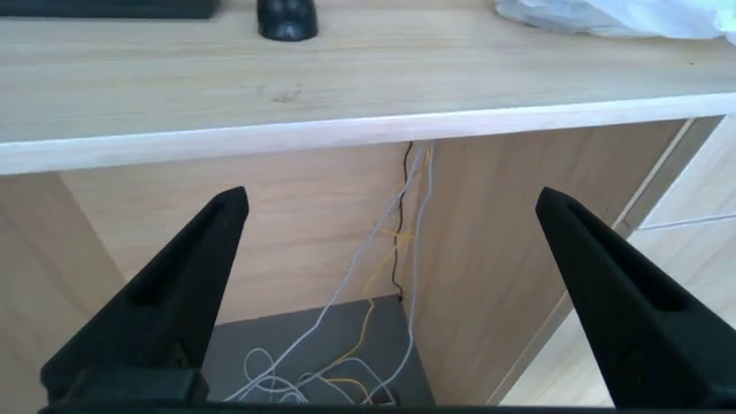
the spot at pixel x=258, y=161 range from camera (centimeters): 79
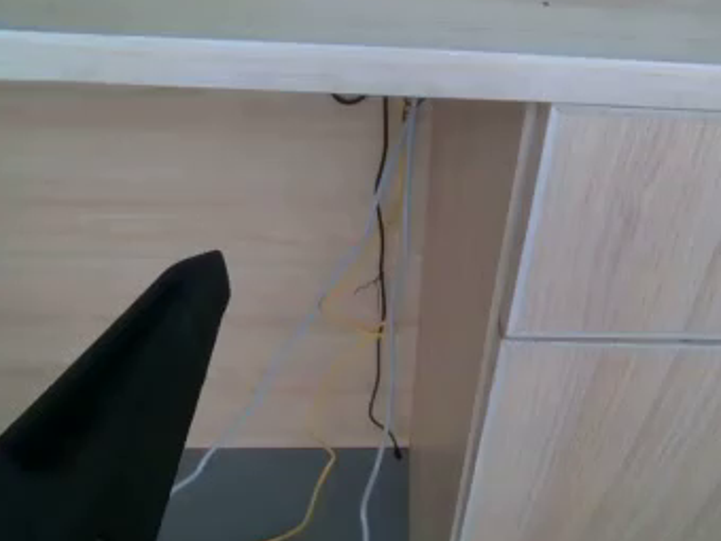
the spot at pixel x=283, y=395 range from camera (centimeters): 113
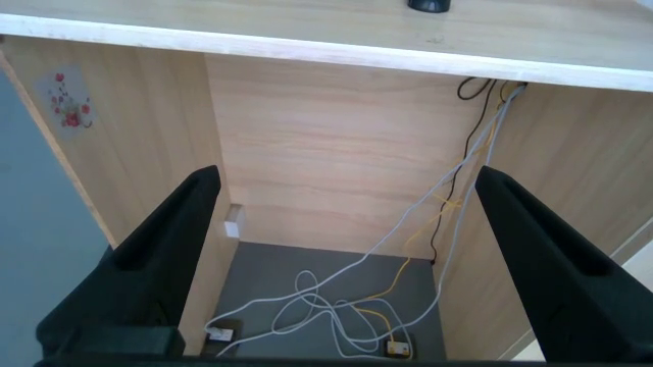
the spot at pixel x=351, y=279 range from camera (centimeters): 119
